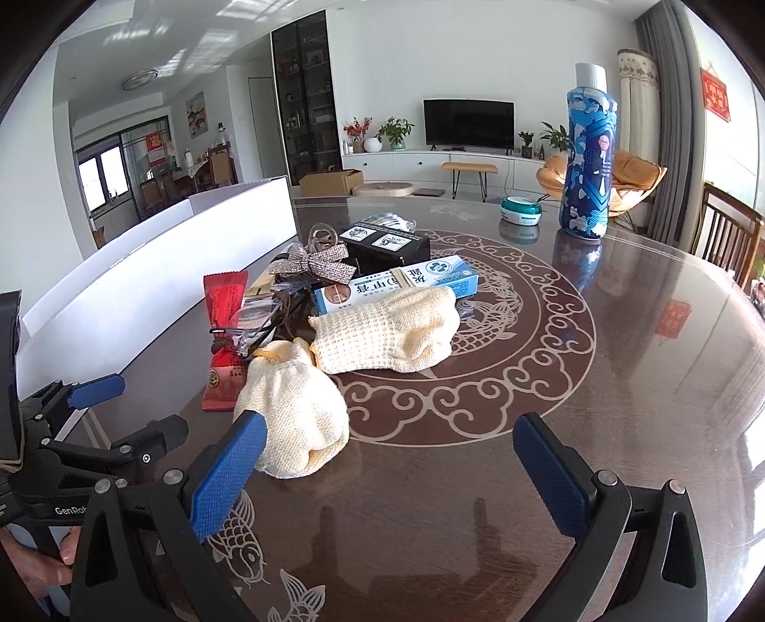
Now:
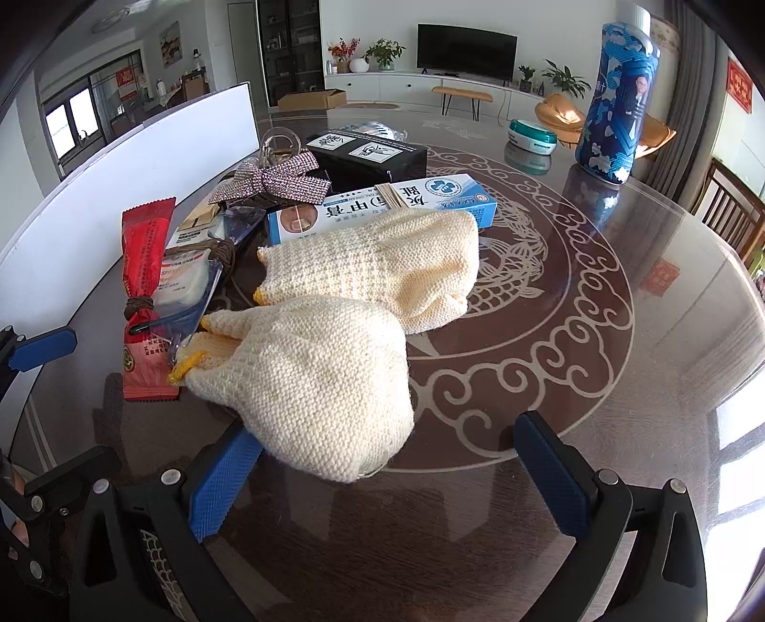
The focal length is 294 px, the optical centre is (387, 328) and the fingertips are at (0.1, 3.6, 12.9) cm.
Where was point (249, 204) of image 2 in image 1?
[299, 279]
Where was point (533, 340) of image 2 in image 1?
[505, 366]
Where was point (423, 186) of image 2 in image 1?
[424, 268]
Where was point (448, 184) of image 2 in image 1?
[442, 265]
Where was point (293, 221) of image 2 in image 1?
[334, 295]
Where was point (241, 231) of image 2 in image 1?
[294, 299]
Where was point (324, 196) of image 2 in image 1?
[354, 278]
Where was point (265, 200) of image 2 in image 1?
[311, 277]
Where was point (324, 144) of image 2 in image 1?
[353, 236]
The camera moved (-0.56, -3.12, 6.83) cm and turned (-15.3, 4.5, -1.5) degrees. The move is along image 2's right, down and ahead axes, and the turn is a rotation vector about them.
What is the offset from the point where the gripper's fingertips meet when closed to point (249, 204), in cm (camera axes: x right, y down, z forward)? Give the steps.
Match in image 1: (299, 279)
Lens distortion: too large to triangulate
Depth by eye ≈ 17.3 cm
Right of the camera ≈ -9.5 cm
Down from the camera ≈ -8.5 cm
Offset = (right, down, depth) − fingertips = (-9.5, -8.5, 17.3) − (0.1, 3.6, 12.9) = (-9.6, -12.1, 4.4) cm
Is that point where the fingertips would close? no
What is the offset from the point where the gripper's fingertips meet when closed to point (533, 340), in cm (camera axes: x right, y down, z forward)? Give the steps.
Match in image 1: (505, 366)
Lens distortion: small
Without the rotation = (505, 366) rotated by (15.3, -4.5, 1.5) degrees = (479, 290)
Shift in x = 479 − 533 = -54 px
Pixels from centre = 479 − 387 = 92 px
Depth = (focal length × move right − pixels from centre × move ahead) / shift = (294 × (-0.56) − 92 × 6.83) / (-54) = (-164.64 − 628.36) / (-54) = -793 / (-54) = 14.7 cm
Right of the camera ≈ 8.0 cm
Down from the camera ≈ 0.7 cm
Offset = (right, down, depth) − fingertips = (8.0, 0.7, 14.7) − (0.1, 3.6, 12.9) = (7.9, -2.9, 1.8) cm
Is that point where the fingertips would close? no
